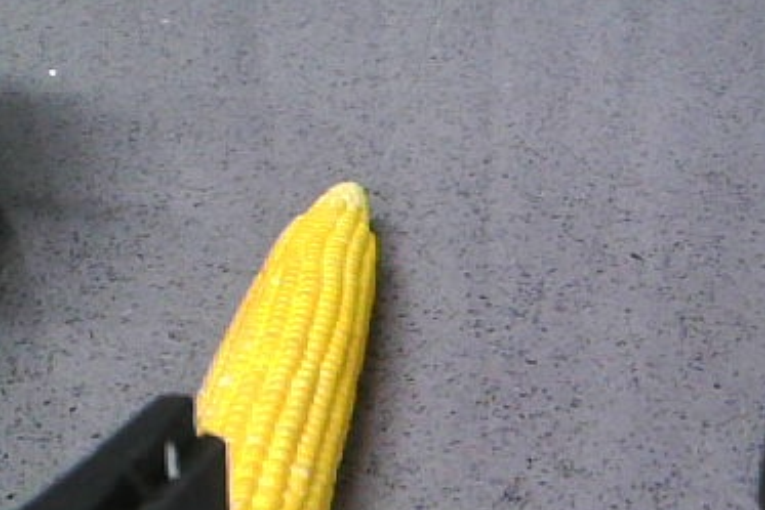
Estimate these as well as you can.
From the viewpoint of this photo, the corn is 32 cm away.
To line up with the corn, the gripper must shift left.
